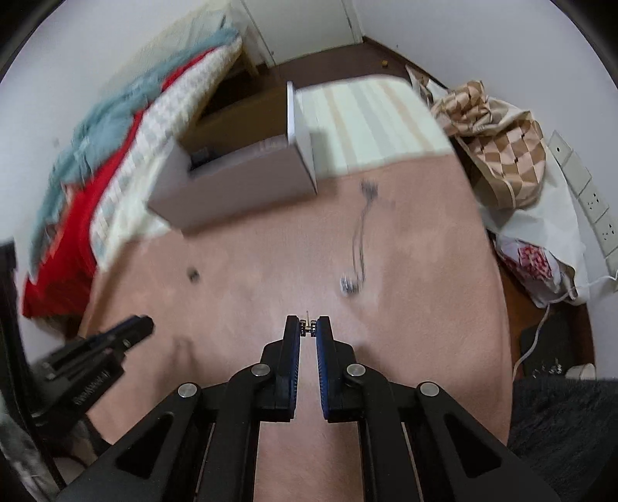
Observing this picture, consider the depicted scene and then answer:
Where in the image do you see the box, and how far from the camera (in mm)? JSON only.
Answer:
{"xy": [240, 182], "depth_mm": 207}

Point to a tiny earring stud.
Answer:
[308, 328]

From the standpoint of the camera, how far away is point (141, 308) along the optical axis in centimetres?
24.7

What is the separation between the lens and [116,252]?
0.908 feet

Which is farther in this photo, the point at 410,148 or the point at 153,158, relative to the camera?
the point at 153,158

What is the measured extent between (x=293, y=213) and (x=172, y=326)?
6.91 inches

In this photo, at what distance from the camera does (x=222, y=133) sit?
268 millimetres

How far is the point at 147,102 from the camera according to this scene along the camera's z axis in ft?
2.006

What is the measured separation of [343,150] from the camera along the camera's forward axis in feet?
0.805

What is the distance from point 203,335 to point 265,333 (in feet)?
0.223

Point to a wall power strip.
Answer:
[587, 201]

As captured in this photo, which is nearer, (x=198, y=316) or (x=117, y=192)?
(x=198, y=316)

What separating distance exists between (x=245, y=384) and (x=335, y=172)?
219mm

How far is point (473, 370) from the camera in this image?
0.414 ft

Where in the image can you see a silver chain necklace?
(359, 247)

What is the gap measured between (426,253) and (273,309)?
133mm

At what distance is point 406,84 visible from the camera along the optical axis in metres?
0.251

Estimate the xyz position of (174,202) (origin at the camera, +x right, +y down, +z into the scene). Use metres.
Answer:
(-0.140, -0.063, 0.216)

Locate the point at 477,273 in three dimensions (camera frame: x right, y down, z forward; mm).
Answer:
(133, 9, 153)

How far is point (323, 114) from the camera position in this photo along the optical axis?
0.285 m

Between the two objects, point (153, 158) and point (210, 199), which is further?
point (153, 158)
